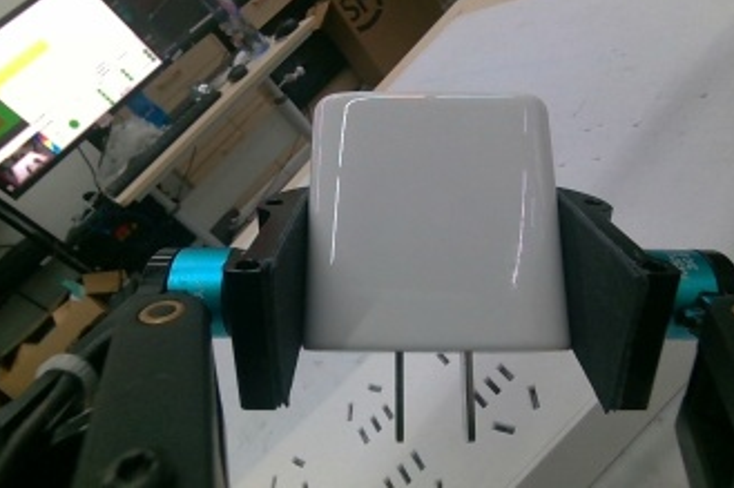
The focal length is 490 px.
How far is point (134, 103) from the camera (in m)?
1.689
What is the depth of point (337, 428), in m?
0.194
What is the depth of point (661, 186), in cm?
22.0
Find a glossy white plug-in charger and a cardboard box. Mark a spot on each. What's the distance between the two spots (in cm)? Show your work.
Glossy white plug-in charger: at (436, 272), depth ≈ 7.6 cm
Cardboard box: at (384, 3), depth ≈ 250.5 cm
Offset in the image plane ≈ 113.7 cm
Depth offset = 250.5 − 7.6 = 242.9 cm
Total distance = √(offset in the image plane² + depth offset²) = √(113.7² + 242.9²) = 268.2 cm
